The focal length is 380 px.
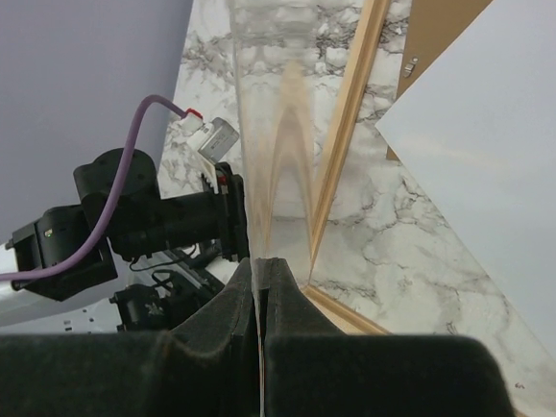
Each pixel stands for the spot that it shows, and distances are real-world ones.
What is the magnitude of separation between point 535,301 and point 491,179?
111mm

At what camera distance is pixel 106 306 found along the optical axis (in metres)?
0.54

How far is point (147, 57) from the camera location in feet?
2.44

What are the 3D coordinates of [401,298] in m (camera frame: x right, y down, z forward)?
(0.132, 0.096, 0.397)

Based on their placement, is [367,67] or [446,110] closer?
[446,110]

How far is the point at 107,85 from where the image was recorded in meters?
0.71

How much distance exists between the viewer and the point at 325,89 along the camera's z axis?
48.2 cm

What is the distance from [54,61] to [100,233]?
1.555 feet

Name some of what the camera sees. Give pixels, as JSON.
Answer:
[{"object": "clear pane", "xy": [270, 126]}]

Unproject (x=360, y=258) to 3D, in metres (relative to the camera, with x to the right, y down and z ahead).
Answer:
(0.096, 0.059, 0.435)

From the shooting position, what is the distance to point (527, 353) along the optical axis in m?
0.31

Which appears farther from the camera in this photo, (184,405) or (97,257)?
(97,257)

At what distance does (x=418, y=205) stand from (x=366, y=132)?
0.11m

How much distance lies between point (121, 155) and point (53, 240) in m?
0.10

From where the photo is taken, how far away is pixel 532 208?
12.45 inches

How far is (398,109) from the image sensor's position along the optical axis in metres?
0.41

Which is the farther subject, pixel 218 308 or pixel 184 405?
pixel 218 308

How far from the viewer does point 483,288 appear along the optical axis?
34.2 cm
